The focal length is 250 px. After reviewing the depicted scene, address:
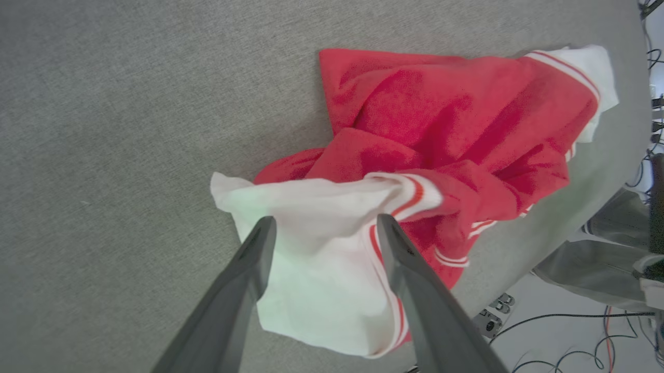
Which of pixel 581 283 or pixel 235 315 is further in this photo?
pixel 581 283

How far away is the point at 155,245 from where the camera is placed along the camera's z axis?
0.516ft

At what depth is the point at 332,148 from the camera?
0.15 meters

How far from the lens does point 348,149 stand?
14.5 centimetres

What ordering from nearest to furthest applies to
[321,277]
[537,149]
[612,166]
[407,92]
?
[321,277] → [407,92] → [537,149] → [612,166]

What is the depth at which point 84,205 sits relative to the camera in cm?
14.4

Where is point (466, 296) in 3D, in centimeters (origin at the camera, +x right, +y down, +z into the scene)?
(14.1, 10.3, 26.3)

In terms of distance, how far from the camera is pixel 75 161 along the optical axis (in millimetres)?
141

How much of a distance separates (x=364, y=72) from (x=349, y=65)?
0.038 feet

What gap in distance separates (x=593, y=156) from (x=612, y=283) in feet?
1.81

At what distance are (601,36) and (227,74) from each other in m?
0.41

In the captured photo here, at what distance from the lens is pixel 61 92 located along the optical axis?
0.14 m

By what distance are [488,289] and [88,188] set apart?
360 mm

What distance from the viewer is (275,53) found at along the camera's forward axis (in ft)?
0.54

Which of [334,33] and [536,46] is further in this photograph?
[536,46]

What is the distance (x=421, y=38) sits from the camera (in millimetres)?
194

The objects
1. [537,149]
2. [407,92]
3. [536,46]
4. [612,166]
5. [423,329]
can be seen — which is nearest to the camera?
[423,329]

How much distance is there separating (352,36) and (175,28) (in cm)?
11.5

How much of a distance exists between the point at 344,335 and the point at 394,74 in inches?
6.19

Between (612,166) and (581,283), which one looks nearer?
(612,166)

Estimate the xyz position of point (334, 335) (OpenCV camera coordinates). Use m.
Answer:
(0.002, 0.077, 0.141)

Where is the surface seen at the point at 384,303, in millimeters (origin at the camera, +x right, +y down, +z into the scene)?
(28, 55, 133)

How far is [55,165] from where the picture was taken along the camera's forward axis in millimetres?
139
